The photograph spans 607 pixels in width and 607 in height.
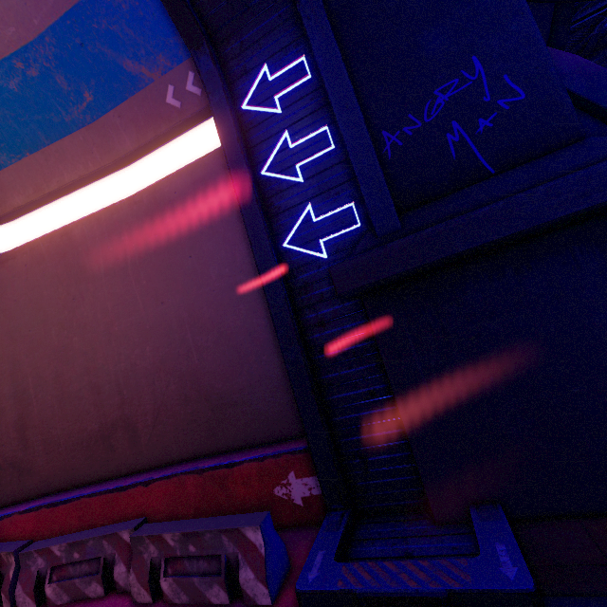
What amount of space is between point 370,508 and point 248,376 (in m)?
3.20

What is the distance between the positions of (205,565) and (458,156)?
7.00m

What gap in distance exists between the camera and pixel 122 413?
23.3 feet

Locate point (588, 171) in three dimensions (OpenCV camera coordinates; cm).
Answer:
(326, -151, 347)

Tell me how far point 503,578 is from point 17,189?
38.0 ft

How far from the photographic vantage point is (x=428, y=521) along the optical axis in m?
4.38

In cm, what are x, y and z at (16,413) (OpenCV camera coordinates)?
(-724, 279, 766)

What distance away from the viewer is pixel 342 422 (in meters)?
5.07

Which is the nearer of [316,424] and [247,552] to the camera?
[247,552]

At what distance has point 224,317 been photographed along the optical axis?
651 centimetres

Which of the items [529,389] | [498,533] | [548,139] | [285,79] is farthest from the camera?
[285,79]

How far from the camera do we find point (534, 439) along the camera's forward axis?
12.6 ft

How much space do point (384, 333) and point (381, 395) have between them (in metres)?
1.10

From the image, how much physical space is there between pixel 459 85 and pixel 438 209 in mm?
1933

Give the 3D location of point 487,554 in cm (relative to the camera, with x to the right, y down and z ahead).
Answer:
(198, 269, 326)

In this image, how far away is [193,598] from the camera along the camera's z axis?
4.24 meters

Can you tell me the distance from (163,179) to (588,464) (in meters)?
8.87

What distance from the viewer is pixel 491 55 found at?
444 cm

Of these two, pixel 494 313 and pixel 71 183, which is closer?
pixel 494 313

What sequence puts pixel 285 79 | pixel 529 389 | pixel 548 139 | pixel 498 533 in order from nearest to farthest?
pixel 498 533, pixel 529 389, pixel 548 139, pixel 285 79

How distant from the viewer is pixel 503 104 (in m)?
4.39

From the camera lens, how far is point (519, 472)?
3.91 meters

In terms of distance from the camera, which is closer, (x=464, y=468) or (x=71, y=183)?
(x=464, y=468)
